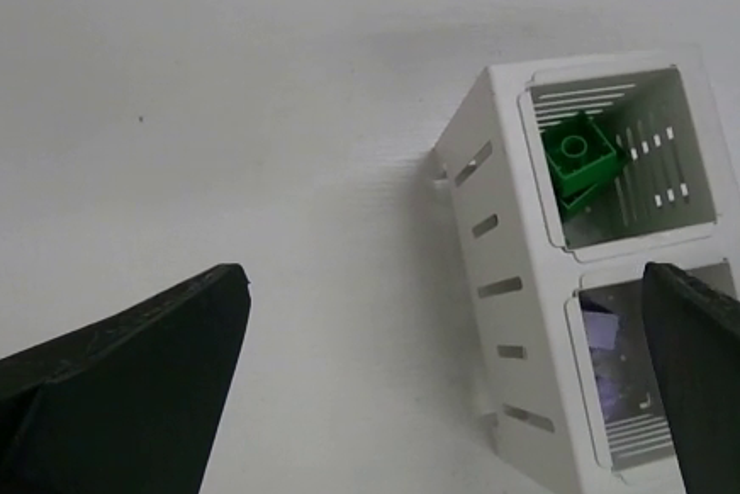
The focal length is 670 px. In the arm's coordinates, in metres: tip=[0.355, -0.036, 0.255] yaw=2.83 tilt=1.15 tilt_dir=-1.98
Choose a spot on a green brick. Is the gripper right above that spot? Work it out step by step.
Green brick: pixel (581, 153)
Where the gripper would land: (369, 335)
Error right in the image ~ 0.100 m
Error up in the image ~ 0.088 m
Image right, in the arm's axes = (cos(yaw), sin(yaw)) = (cos(2.83), sin(2.83)) = (-0.952, 0.307)
Image up, in the arm's axes = (-sin(yaw), cos(yaw)) = (-0.307, -0.952)
Move = error right * image right + error up * image up = 0.100 * (-0.952, 0.307) + 0.088 * (-0.307, -0.952) = (-0.122, -0.053) m
New position = tip + move = (0.355, -0.036) + (-0.122, -0.053) = (0.233, -0.089) m
Distance to move = sqrt((-0.122)**2 + (-0.053)**2) = 0.133 m
Lined up (within 0.02 m)? 0.133 >= 0.02, so no
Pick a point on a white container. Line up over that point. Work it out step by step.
White container: pixel (504, 280)
Where the gripper would land: (369, 335)
Error right in the image ~ 0.056 m
Error up in the image ~ 0.020 m
Image right, in the arm's axes = (cos(yaw), sin(yaw)) = (cos(2.83), sin(2.83)) = (-0.952, 0.307)
Image up, in the arm's axes = (-sin(yaw), cos(yaw)) = (-0.307, -0.952)
Move = error right * image right + error up * image up = 0.056 * (-0.952, 0.307) + 0.020 * (-0.307, -0.952) = (-0.059, -0.002) m
New position = tip + move = (0.355, -0.036) + (-0.059, -0.002) = (0.296, -0.038) m
Distance to move = sqrt((-0.059)**2 + (-0.002)**2) = 0.059 m
Already lined up (within 0.02 m)? 0.059 >= 0.02, so no
